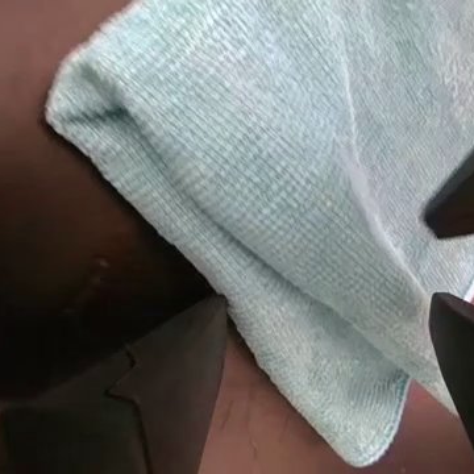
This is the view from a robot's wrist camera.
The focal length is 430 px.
Right or left: which way to slide the gripper toward the light blue towel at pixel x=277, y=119? Answer in a sentence.
Aligning the TCP with the light blue towel requires a shift to the left.
